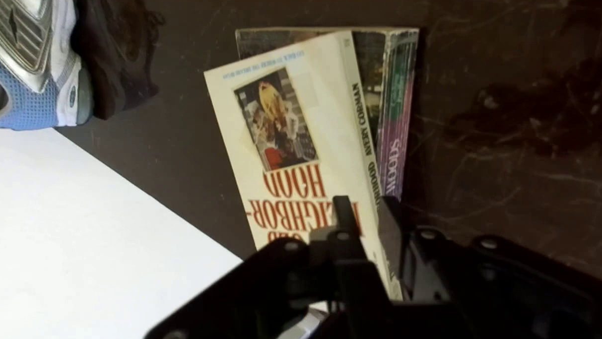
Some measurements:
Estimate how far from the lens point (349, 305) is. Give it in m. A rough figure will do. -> approximately 0.09 m
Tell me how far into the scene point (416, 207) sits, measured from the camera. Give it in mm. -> approximately 237 mm
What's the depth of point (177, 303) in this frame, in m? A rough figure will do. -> approximately 1.06 m
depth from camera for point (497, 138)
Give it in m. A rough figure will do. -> approximately 0.19 m
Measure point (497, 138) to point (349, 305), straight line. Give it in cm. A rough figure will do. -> approximately 15 cm
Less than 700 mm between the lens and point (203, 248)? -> no
